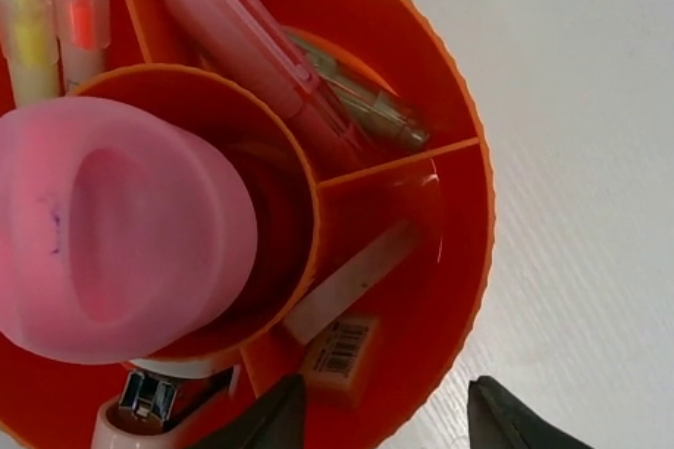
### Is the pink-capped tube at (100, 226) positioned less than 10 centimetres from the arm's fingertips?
Yes.

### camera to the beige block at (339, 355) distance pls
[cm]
17

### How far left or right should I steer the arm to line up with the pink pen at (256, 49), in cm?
3 left

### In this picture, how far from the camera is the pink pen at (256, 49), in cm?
15

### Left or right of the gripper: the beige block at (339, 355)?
left

